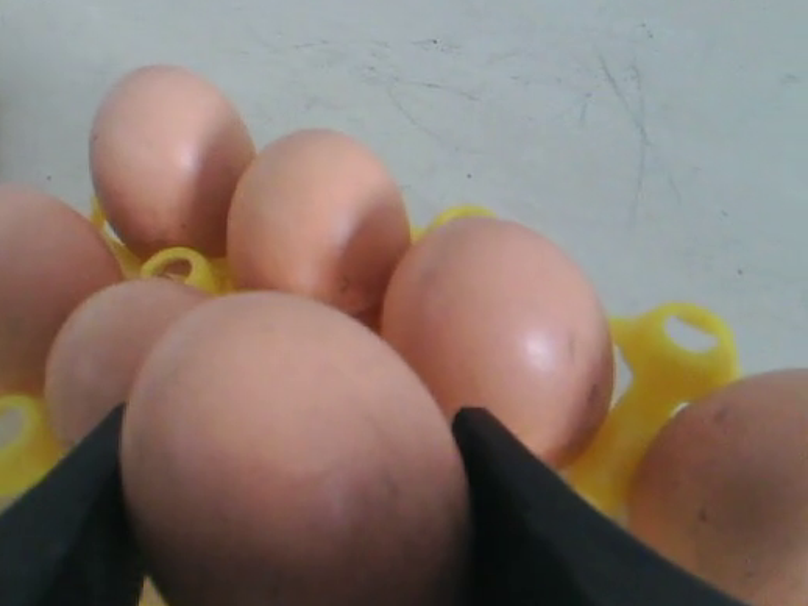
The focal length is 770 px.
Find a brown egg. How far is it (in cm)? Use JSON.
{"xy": [292, 474], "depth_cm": 8.0}
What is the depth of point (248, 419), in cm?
8.2
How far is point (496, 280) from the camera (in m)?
0.133
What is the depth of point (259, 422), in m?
0.082
